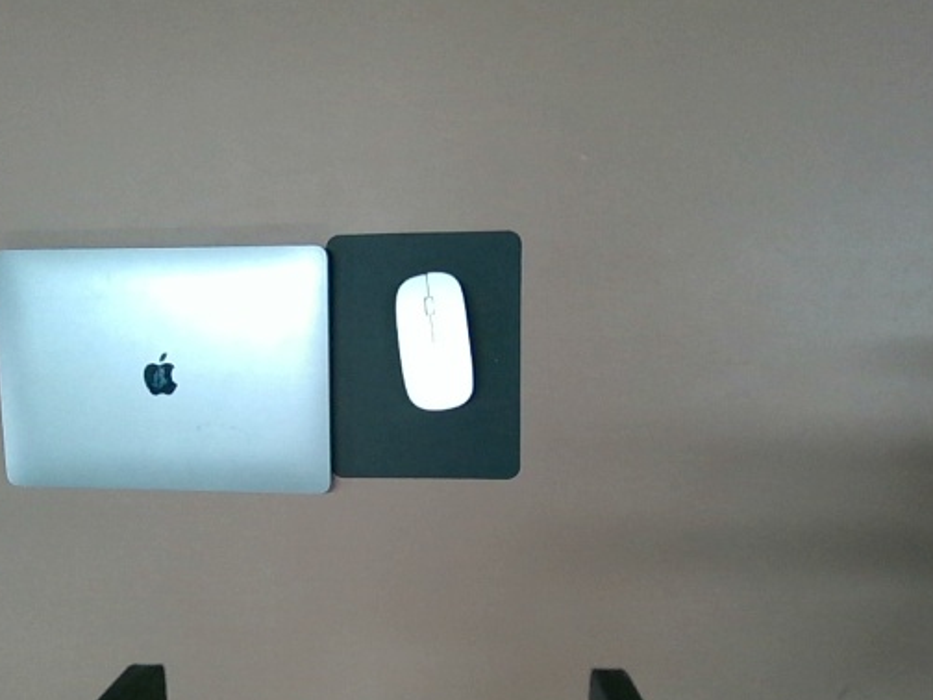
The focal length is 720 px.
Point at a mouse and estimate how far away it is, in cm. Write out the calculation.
Position in the image: (435, 339)
Opposite edges: (426, 273), (441, 409)
Size in pixels = √((441 − 426)² + (409 − 273)²) = 137 px
Physical size ≈ 11.3 cm
Depth = focal length × physical size / size in pixels = 720 × 11.3 / 137 = 59.4 cm
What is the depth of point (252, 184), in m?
0.61
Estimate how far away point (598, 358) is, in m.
0.60
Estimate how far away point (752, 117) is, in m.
0.57
